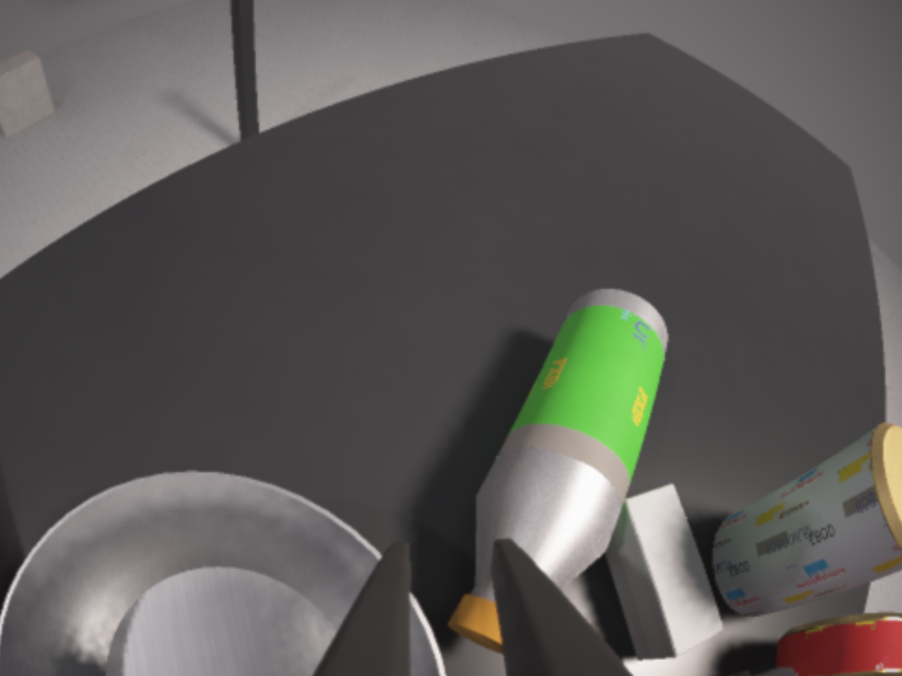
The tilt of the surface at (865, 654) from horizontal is 40 deg.
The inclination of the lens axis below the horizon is 51 deg.
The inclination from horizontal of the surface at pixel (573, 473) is 6 deg.
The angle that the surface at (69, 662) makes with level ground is 44 deg.
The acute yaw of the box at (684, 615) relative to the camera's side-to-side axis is 74 deg.
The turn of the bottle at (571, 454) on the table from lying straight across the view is 63 deg.
